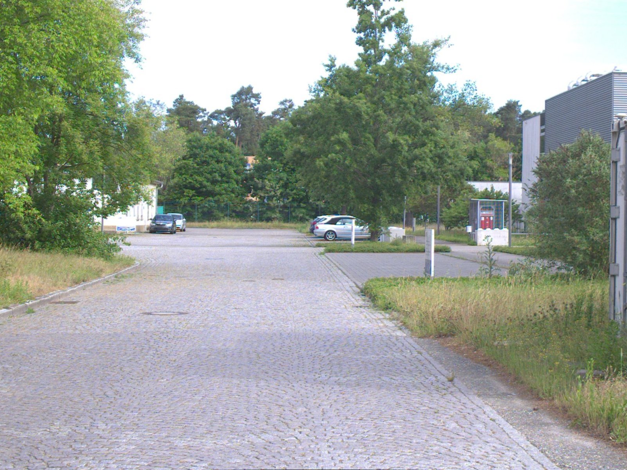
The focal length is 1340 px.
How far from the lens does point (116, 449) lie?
8545 millimetres

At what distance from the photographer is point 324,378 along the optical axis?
40.1ft

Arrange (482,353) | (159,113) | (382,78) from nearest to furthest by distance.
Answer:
(482,353) → (159,113) → (382,78)

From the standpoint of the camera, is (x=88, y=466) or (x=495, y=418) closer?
(x=88, y=466)

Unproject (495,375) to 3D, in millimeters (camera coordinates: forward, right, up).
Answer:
(12641, 1715, -1317)

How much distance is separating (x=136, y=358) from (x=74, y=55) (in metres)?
16.7

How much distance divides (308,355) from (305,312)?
21.5 ft

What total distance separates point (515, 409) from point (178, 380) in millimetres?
3214

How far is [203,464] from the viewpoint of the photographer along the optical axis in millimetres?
7999

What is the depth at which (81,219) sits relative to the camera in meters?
37.0

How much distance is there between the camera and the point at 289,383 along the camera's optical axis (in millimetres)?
11825

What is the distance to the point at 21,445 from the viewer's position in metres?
8.73

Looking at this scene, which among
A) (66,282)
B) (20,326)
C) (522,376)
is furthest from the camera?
(66,282)

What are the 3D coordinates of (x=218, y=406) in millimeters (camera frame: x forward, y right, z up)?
(10439, -739, -1326)

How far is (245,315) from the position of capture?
20.1m

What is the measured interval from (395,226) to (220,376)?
177 ft

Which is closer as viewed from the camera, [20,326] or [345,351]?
[345,351]

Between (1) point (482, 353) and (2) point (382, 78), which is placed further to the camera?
(2) point (382, 78)

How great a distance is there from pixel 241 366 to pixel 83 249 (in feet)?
79.5

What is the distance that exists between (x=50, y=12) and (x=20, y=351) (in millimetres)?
16130

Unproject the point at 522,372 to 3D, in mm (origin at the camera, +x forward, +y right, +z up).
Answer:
(12646, 1965, -1288)

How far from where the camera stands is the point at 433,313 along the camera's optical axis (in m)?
18.1

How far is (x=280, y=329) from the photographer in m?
17.3
